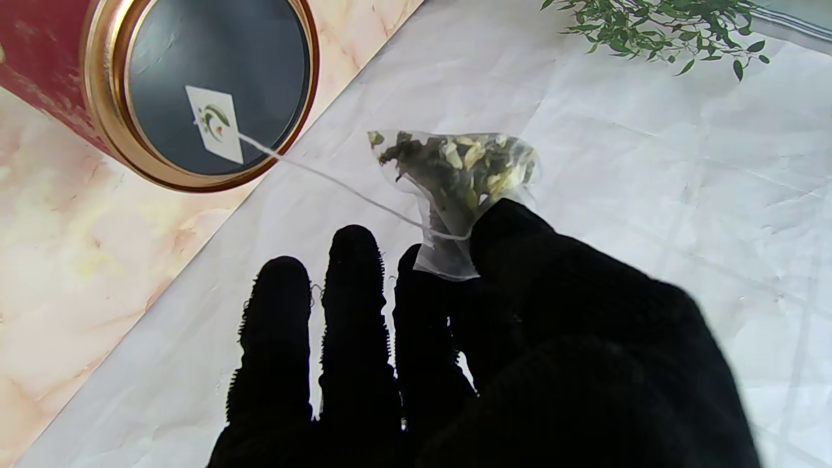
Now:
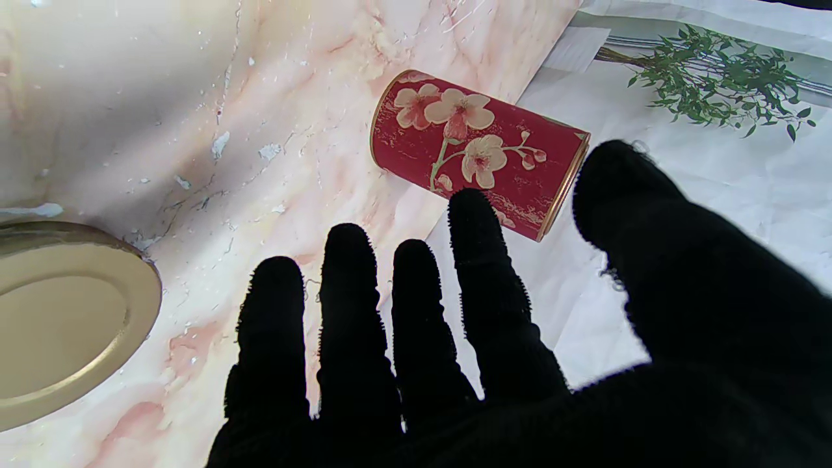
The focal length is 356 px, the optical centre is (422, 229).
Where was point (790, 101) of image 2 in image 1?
[740, 32]
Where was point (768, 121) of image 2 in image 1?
[710, 55]
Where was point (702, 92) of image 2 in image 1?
[632, 18]
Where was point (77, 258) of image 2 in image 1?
out of view
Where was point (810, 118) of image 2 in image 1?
[763, 53]
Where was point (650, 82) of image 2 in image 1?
[568, 4]
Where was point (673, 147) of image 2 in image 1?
[586, 84]
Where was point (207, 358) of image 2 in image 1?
out of view
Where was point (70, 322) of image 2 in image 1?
out of view
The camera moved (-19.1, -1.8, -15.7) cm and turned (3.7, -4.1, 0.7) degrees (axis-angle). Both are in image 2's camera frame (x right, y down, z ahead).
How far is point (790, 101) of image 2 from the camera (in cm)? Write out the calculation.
Same point in image 1: (740, 32)
Lens distortion: too large to triangulate
Depth ≈ 62.0 cm
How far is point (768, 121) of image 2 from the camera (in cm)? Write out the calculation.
Same point in image 1: (710, 55)
Lens distortion: small
With the camera's turn undone = (710, 55) rotated by (-3.7, 4.1, -0.7) degrees = (743, 69)
Parallax in y = 69 - 121 = -52 px
Pixels from centre = 69 - 229 = -160 px
Depth = (focal length * move down - pixels from centre * move ahead) / parallax = (356 * (-1.8) - (-160) * (-15.7)) / (-52) = (-640.8 - 2512) / (-52) = -3152.8 / (-52) = 60.6 cm
